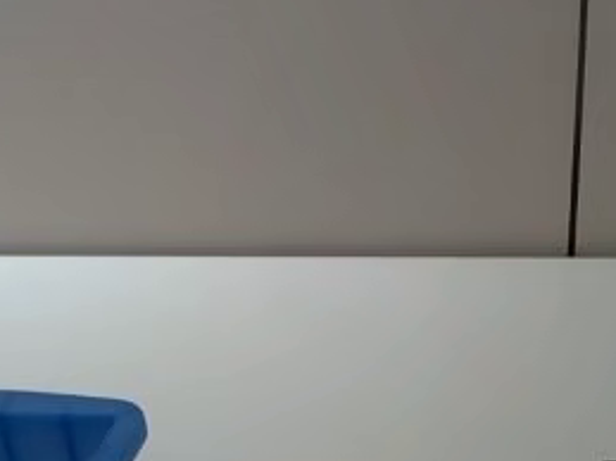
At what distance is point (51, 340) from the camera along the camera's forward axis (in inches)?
20.11

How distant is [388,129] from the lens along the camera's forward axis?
0.555 meters

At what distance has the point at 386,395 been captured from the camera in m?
0.444

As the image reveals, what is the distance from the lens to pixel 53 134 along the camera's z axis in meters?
0.588

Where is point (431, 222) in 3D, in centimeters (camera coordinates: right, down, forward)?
(7.7, -0.5, 57.6)

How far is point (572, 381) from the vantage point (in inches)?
17.41

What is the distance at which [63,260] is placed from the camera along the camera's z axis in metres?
0.603

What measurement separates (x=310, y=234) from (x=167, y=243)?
0.093 meters

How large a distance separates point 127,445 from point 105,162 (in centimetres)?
31.5

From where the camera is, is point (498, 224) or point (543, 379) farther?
point (498, 224)

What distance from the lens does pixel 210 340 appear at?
0.499m

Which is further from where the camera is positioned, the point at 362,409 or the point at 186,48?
the point at 186,48

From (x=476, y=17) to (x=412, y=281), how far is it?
0.504ft

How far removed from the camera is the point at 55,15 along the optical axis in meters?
0.555

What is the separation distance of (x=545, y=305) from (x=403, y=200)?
11.5cm

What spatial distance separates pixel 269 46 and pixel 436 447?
0.257 meters

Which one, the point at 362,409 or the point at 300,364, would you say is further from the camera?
the point at 300,364

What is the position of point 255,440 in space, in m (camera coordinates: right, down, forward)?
(-0.023, 0.094, 0.419)

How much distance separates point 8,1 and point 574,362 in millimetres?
376

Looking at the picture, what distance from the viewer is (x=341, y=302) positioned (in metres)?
0.525

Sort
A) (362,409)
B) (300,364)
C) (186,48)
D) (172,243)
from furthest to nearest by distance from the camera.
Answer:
(172,243) → (186,48) → (300,364) → (362,409)

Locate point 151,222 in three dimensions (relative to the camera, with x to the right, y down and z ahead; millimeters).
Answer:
(-99, -5, 605)

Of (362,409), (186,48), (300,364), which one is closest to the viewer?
(362,409)
